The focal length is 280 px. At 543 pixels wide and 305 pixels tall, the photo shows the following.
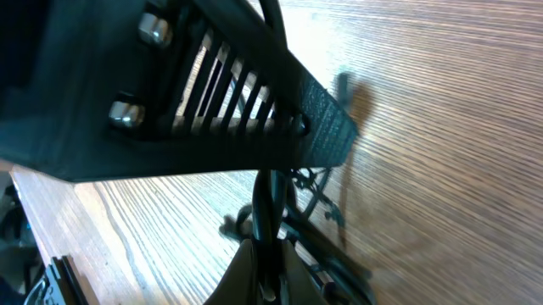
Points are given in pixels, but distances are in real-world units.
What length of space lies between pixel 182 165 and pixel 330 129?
0.145ft

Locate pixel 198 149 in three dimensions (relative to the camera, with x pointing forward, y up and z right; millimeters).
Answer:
(74, 1, -19)

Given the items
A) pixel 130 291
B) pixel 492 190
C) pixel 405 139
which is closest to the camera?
pixel 492 190

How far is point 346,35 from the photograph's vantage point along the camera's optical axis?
242 millimetres

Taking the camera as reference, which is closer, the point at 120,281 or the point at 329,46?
the point at 329,46

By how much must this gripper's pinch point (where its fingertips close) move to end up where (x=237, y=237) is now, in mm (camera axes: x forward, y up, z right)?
(167, -47, -29)

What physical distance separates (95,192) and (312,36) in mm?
391

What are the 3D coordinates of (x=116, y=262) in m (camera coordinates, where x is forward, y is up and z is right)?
(0.358, -0.145, -0.200)

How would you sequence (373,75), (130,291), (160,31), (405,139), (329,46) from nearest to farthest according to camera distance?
1. (160,31)
2. (405,139)
3. (373,75)
4. (329,46)
5. (130,291)

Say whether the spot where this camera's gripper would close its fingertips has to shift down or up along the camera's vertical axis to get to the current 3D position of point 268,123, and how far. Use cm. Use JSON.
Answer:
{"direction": "up", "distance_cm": 4.3}

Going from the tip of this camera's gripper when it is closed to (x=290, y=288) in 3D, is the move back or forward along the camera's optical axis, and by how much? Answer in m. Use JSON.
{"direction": "back", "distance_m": 0.033}

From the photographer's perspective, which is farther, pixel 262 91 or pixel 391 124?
pixel 391 124

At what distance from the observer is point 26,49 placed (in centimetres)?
5.5

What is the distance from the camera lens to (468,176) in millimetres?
174

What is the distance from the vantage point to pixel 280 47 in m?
0.073

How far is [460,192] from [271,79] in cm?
16.5

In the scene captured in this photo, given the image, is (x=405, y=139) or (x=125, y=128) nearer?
(x=125, y=128)

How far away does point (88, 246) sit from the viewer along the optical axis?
1.325 feet

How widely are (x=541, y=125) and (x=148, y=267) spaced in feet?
1.229

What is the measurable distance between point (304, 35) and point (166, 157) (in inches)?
9.24

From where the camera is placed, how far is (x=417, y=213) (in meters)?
0.186

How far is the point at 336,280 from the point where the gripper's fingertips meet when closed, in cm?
13.0

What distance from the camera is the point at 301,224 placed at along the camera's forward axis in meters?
0.225

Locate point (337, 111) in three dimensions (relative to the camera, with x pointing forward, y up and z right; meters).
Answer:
(0.082, 0.012, 0.020)

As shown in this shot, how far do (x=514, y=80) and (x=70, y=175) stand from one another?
23.3 cm

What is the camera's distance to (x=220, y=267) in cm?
26.6

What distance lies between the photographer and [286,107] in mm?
81
